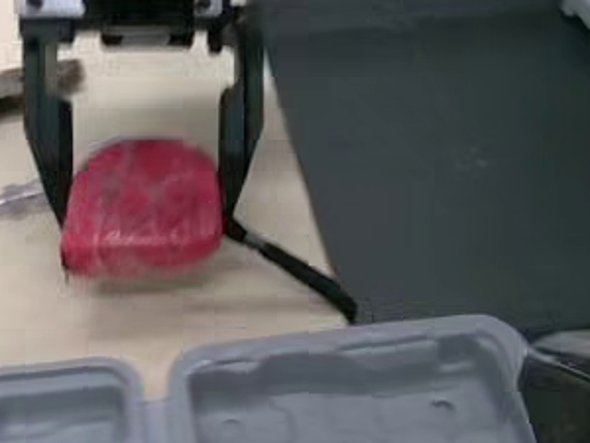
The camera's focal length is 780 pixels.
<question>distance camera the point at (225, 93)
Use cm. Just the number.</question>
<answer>28.0</answer>
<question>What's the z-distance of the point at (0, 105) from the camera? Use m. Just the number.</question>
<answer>0.380</answer>
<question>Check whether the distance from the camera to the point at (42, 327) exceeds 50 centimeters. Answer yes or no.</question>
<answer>No</answer>
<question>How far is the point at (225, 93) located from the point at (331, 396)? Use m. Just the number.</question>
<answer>0.112</answer>
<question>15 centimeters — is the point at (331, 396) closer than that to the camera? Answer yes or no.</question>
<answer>No</answer>
